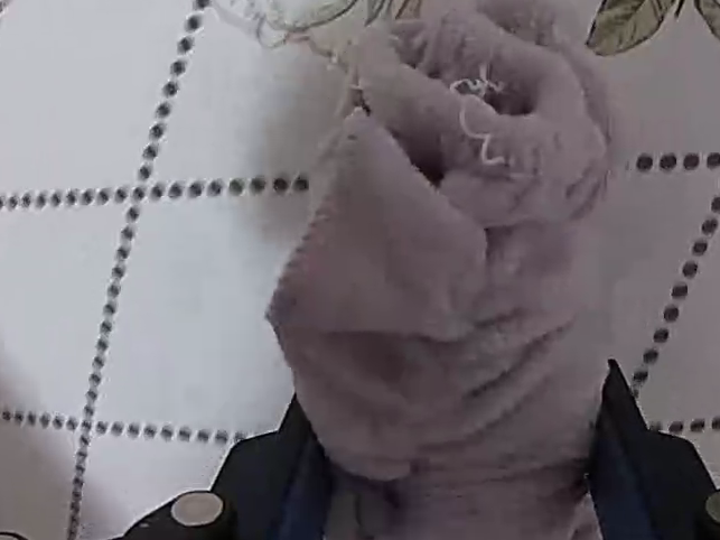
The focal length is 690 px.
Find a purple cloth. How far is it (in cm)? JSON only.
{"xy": [454, 243], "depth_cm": 8.1}
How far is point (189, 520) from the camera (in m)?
0.070
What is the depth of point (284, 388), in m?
0.129
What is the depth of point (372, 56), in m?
0.088
